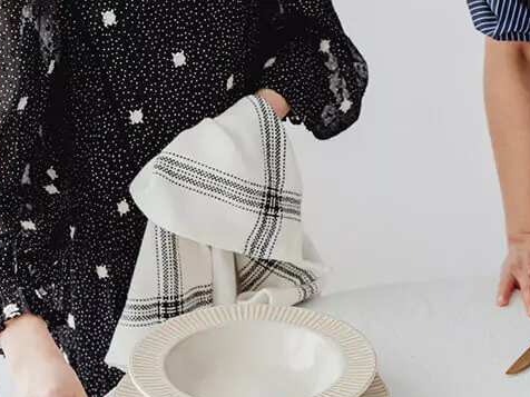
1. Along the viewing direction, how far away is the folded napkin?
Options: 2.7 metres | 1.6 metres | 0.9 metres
1.6 metres
